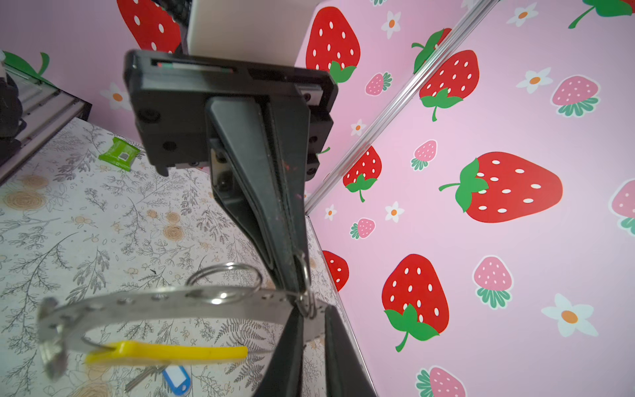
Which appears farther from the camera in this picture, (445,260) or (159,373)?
(445,260)

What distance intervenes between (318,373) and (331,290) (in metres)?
0.241

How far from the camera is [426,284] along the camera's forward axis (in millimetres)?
563

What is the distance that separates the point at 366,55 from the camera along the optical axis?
2.257ft

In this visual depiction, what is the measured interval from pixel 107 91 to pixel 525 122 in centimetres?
101.8

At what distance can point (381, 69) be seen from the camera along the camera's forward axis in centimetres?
73.0

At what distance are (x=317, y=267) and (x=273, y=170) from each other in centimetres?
67.2

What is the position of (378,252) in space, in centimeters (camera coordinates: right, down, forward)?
(20.0, 17.1, 68.6)

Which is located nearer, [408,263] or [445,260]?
[445,260]

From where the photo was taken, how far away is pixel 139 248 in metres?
0.396

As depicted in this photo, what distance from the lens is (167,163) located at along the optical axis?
12.2 centimetres

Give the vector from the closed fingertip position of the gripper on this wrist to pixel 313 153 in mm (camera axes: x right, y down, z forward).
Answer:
(1, -78, 70)

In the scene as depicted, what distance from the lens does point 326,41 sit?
0.631 meters

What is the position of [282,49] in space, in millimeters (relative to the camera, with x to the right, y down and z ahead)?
(-17, -72, 119)

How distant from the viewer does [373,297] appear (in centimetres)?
64.8

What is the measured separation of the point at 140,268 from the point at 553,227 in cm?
77.2

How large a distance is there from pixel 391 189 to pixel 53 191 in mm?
778

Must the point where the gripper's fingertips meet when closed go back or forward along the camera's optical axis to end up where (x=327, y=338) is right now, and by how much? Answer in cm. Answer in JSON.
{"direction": "back", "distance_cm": 1.9}

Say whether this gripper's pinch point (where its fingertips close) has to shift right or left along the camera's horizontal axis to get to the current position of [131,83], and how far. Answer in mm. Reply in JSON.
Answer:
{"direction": "left", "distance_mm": 70}

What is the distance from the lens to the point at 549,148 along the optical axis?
19.06 inches

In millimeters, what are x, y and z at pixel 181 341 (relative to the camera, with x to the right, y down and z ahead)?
(-205, 214, 343)

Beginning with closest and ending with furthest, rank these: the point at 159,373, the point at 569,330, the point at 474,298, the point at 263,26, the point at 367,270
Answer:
the point at 263,26, the point at 159,373, the point at 569,330, the point at 474,298, the point at 367,270

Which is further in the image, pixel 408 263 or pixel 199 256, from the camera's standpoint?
pixel 408 263

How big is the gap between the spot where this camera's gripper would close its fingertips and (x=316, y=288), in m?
0.592

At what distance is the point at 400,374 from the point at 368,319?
13.4cm

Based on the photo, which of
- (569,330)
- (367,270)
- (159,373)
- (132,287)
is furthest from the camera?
(367,270)

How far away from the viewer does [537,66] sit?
1.818 ft
